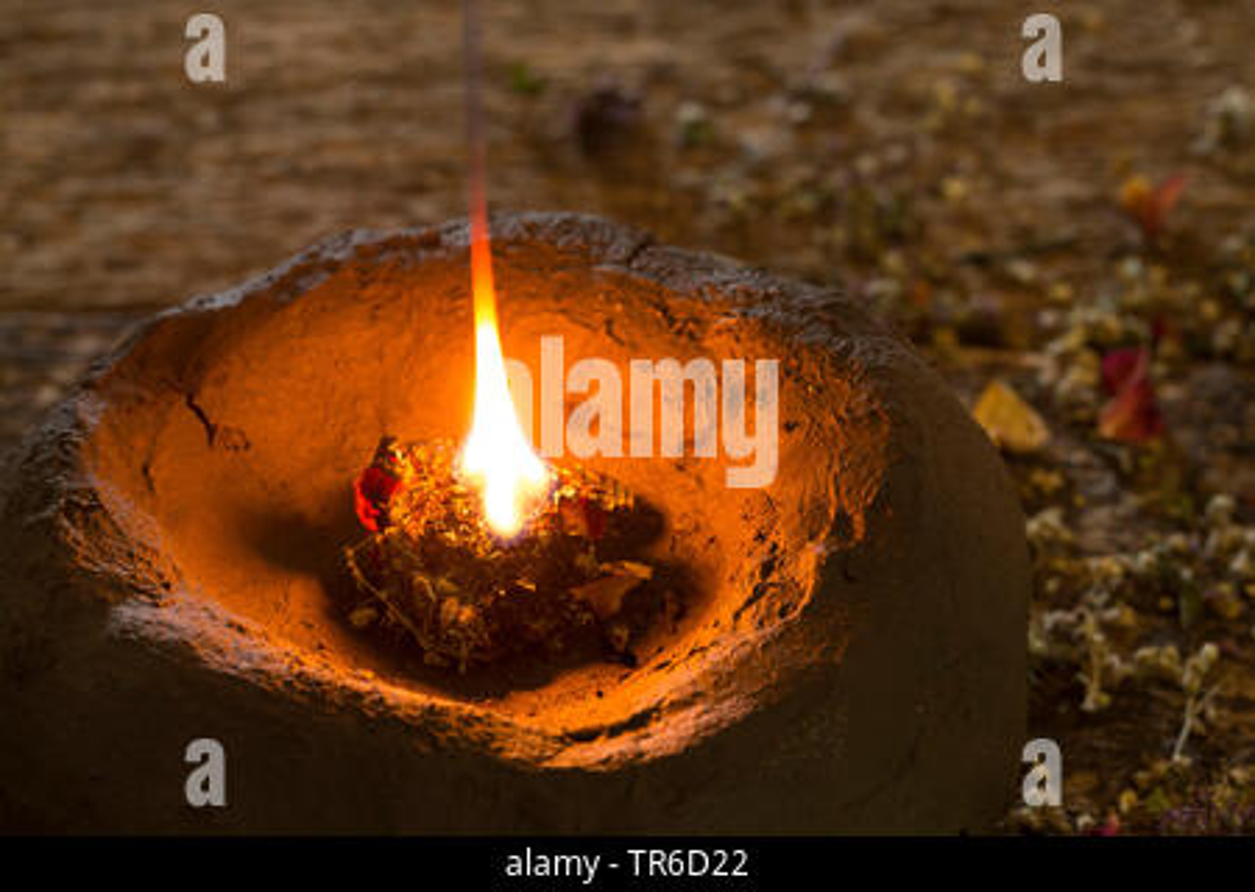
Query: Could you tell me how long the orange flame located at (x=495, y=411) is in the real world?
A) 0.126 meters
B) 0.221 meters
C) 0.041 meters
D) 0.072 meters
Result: C)
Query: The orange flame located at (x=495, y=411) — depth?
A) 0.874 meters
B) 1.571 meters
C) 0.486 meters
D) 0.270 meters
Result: D)
